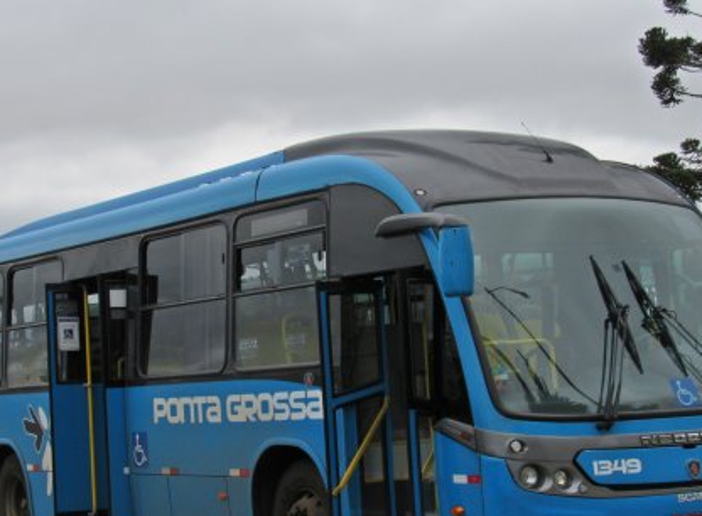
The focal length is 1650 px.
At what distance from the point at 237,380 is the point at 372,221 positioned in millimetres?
2120

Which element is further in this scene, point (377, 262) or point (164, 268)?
point (164, 268)

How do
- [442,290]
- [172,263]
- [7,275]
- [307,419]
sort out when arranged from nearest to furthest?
[442,290] → [307,419] → [172,263] → [7,275]

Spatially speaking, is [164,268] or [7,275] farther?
[7,275]

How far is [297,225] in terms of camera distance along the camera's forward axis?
39.4ft

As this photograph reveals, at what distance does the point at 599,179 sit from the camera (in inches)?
450

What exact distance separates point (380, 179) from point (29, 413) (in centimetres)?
653

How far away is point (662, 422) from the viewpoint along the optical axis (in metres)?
10.2

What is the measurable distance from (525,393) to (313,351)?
2.09 m

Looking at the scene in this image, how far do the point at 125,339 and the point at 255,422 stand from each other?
260 centimetres

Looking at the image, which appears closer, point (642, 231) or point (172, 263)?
point (642, 231)

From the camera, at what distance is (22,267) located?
16.7 m

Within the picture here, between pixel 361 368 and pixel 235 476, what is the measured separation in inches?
80.2

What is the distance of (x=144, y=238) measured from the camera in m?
14.3

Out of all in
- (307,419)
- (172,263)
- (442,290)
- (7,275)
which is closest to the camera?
(442,290)

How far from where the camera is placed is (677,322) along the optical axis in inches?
420

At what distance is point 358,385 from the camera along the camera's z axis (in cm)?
1110

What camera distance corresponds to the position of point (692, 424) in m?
10.4

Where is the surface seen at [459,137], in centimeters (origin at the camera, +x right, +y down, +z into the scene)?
(78, -86, 1187)

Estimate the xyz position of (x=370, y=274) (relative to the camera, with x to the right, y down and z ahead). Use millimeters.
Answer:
(130, 108, 11116)

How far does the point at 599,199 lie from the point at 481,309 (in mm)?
1411

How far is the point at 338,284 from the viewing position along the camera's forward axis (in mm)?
11076

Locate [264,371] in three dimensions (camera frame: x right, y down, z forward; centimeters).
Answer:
(-65, 85, 1227)
